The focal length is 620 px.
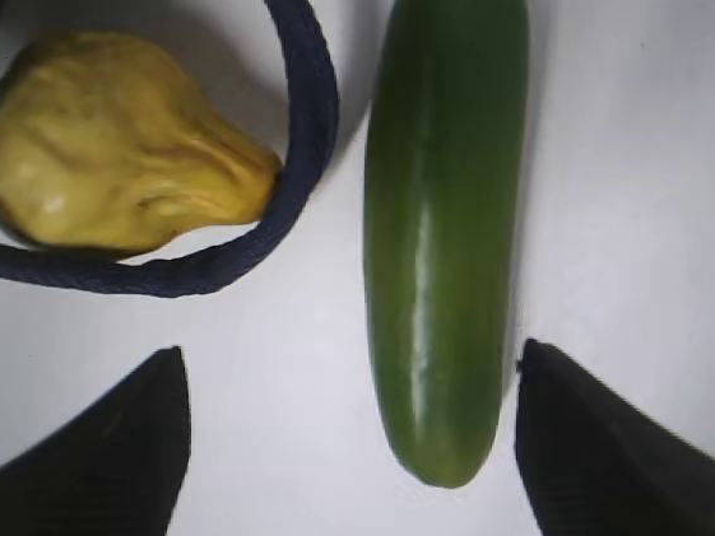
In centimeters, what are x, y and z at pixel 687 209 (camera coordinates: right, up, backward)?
(12.0, 2.1, -22.8)

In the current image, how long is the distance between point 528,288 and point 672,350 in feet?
0.19

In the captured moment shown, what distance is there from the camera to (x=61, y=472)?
77 millimetres

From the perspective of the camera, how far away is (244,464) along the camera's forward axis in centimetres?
31.7

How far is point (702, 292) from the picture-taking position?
233mm

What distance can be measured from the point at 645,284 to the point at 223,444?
211 mm

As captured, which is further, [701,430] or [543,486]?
[701,430]

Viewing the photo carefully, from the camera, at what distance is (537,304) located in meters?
0.25

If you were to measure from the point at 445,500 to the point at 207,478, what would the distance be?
124mm

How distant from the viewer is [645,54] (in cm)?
21.8

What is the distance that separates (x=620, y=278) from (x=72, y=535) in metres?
0.21

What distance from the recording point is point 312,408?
0.29 metres

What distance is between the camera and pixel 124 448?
0.295ft

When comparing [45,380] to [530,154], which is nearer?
[530,154]

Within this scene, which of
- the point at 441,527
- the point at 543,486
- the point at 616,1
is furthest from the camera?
the point at 441,527

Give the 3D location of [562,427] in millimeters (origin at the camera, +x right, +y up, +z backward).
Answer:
(32, -25, -99)

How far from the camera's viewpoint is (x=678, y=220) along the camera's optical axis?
230mm

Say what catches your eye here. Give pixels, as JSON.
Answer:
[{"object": "mottled yellow pear", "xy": [112, 141]}]
